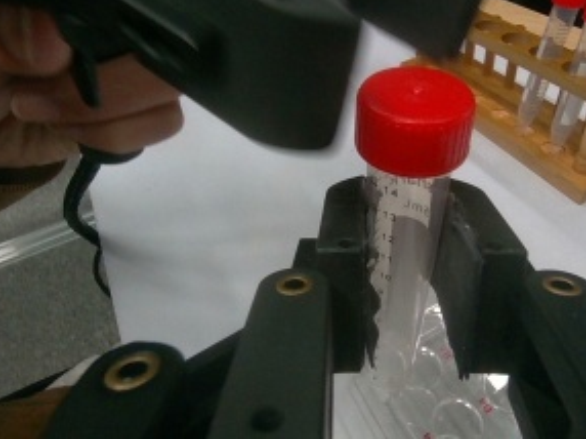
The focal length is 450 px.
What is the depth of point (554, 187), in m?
0.34
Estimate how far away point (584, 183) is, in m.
0.32
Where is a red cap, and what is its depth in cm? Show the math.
Position in the image: (416, 103)
Opposite edges: (357, 115), (471, 128)
Apparent span = sqrt((471 - 357)^2 + (128 - 115)^2) = 115 px
True span ≈ 1.6 cm
Depth = focal length * true span / apparent span = 450 * 1.6 / 115 = 6.3 cm
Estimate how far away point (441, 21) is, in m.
0.11
